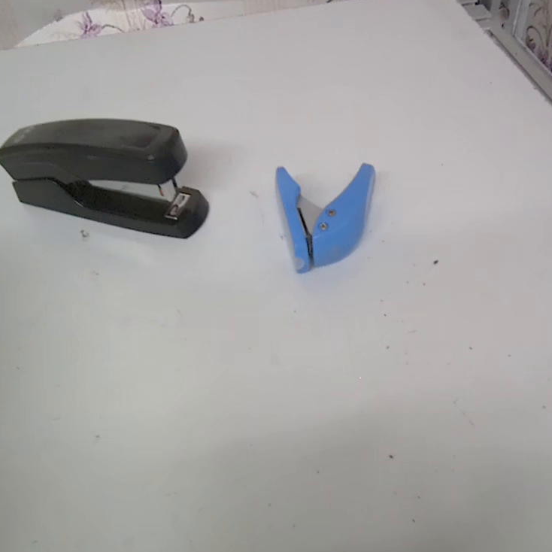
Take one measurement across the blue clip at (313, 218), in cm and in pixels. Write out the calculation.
True size ≈ 4.0 cm
Edges: (284, 220), (367, 216)
Apparent size = √((367 - 284)² + (220 - 216)²) = 83 px
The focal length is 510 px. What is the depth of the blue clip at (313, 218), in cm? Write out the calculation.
Depth = focal length × true size / apparent size = 510 × 4.0 / 83 = 24.6 cm
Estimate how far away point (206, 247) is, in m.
0.26
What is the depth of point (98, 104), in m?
0.34
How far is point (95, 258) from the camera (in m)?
0.26
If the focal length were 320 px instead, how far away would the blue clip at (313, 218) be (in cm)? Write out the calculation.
Depth = focal length × true size / apparent size = 320 × 4.0 / 83 = 15.4 cm
